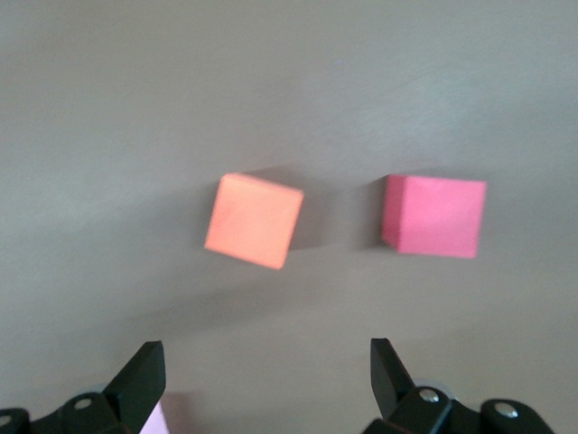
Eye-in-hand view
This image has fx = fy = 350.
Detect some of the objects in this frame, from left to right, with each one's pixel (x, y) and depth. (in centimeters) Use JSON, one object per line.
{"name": "orange cube", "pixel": [253, 220], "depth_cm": 26.8}
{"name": "pink cube", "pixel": [423, 215], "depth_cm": 26.5}

